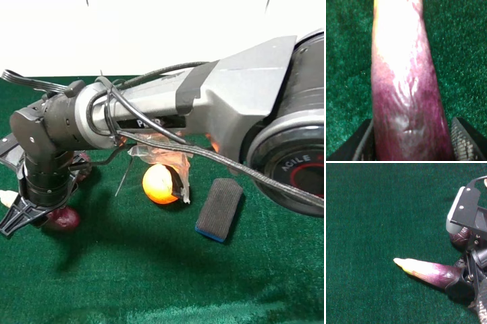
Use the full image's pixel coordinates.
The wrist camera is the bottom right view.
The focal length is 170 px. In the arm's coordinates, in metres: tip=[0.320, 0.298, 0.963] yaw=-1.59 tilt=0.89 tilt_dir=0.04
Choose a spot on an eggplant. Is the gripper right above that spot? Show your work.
Eggplant: pixel (426, 270)
Spot straight below the gripper: (394, 319)
Gap right in the picture ≈ 0.060 m
Gap up in the picture ≈ 0.077 m
Picture right, in the arm's axes = (cos(yaw), sin(yaw)) = (cos(-1.59), sin(-1.59)) = (-0.019, -1.000)
Picture up, in the arm's axes = (-sin(yaw), cos(yaw)) = (1.000, -0.019)
Move = gap right × picture right + gap up × picture up = 0.060 × (-0.019, -1.000) + 0.077 × (1.000, -0.019) = (0.076, -0.061) m
Goal = tip + move = (0.320, 0.298) + (0.076, -0.061) = (0.396, 0.237) m
Length of the move = √(0.076² + (-0.061)²) = 0.097 m
Lined up (within 0.02 m)? 0.097 ≥ 0.02, so no
